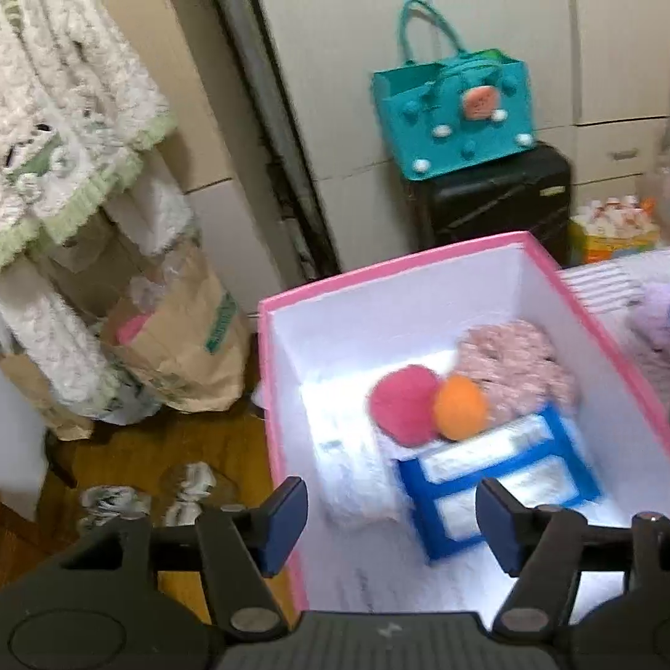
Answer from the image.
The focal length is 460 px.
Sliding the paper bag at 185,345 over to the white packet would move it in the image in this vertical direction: down.
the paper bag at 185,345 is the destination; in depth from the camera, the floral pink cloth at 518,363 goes farther
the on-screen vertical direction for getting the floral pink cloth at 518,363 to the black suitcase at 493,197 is up
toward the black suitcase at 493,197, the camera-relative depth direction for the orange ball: farther
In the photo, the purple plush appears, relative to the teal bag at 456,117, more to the right.
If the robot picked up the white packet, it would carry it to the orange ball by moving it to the right in the frame.
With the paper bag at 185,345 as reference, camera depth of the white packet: closer.
